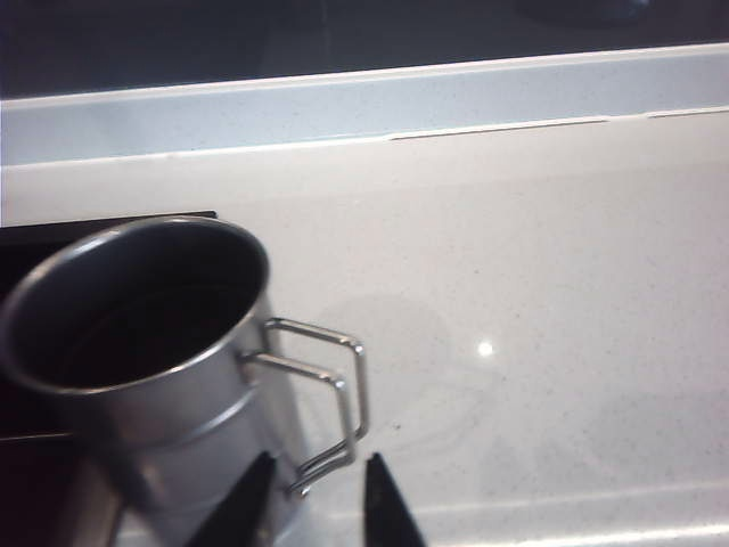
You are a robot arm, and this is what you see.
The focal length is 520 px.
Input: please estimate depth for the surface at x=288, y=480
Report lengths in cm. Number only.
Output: 18.9
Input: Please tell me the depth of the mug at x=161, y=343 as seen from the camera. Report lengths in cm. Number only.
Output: 19.5
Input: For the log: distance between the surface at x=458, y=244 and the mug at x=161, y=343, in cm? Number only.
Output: 20.2
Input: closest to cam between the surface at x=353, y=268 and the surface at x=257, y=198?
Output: surface at x=353, y=268
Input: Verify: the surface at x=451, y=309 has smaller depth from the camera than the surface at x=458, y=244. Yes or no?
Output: Yes.
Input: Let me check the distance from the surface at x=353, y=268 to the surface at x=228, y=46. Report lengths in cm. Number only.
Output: 23.8
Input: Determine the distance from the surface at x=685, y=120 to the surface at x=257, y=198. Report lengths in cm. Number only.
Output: 38.0
